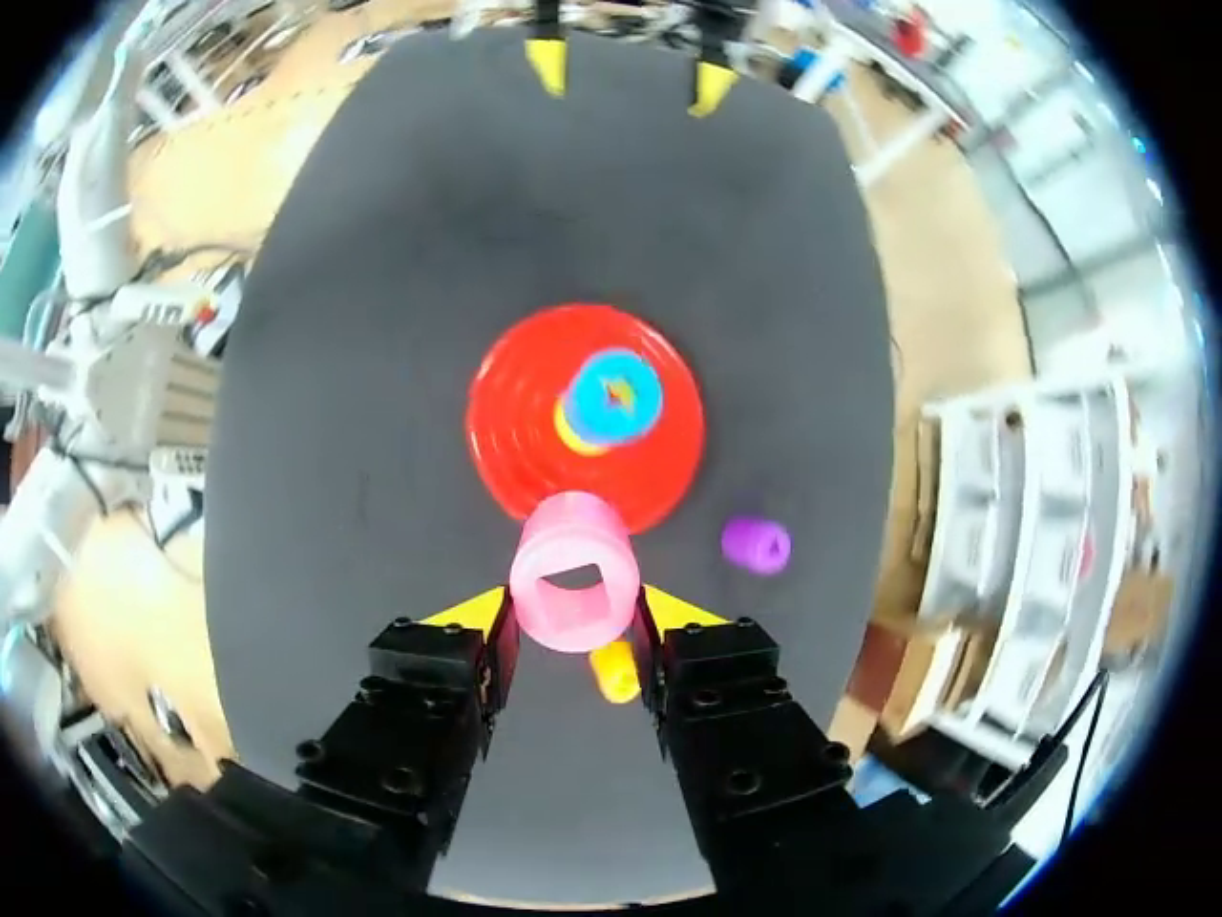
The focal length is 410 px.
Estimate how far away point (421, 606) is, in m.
0.277
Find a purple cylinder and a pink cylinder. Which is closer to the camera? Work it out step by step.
Purple cylinder: pixel (757, 545), depth ≈ 26.4 cm
Pink cylinder: pixel (575, 530), depth ≈ 10.8 cm
Depths: 10.8 < 26.4
Answer: pink cylinder
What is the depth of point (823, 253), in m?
0.328
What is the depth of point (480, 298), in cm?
29.1
